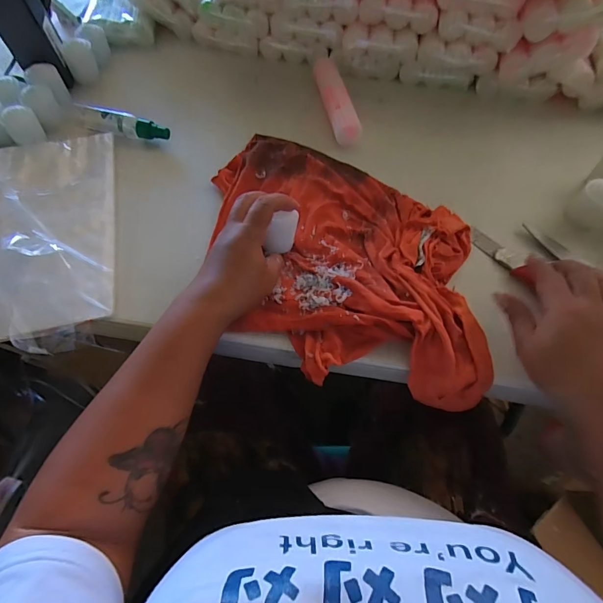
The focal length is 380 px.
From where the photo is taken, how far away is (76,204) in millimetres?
429

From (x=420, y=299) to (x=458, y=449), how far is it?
0.680ft

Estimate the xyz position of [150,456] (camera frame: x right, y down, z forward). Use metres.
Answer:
(-0.117, 0.120, 0.294)

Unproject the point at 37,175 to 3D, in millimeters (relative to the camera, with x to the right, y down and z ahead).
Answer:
(-313, -150, 449)

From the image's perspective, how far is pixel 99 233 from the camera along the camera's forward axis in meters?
0.414

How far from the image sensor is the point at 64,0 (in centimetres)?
63.4

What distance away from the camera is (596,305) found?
11.66 inches

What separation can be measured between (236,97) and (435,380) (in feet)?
1.557

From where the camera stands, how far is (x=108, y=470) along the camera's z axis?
275 mm

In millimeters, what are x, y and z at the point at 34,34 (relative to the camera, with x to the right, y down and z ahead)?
(-330, -331, 468)

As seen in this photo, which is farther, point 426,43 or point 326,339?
point 426,43

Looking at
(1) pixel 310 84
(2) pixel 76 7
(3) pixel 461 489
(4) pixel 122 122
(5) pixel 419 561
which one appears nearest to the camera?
(5) pixel 419 561

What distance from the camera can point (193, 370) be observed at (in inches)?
12.77

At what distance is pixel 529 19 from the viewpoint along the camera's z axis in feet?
1.489

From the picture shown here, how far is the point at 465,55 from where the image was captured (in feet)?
1.621

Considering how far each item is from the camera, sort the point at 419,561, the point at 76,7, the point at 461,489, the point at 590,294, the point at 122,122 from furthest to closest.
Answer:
the point at 76,7 > the point at 122,122 > the point at 461,489 > the point at 590,294 > the point at 419,561

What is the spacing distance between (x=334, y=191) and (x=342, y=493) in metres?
0.320

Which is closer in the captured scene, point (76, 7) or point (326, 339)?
point (326, 339)

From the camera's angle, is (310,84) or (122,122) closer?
(122,122)

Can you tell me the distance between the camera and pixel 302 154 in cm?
46.9

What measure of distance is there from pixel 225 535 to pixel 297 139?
44.3 centimetres

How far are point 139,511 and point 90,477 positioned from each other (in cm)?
5.2

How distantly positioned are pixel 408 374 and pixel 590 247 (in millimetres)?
273
